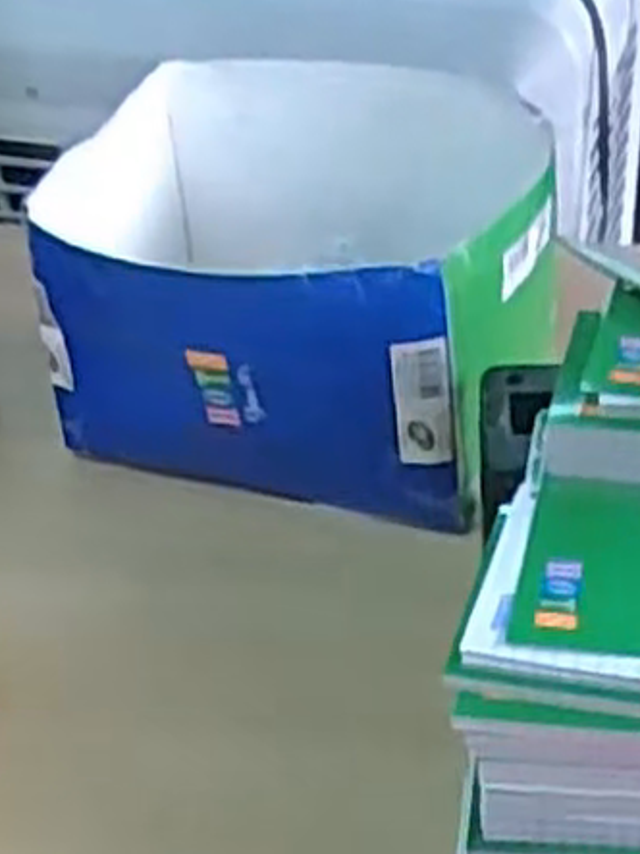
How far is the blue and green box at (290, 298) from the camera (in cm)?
68.8
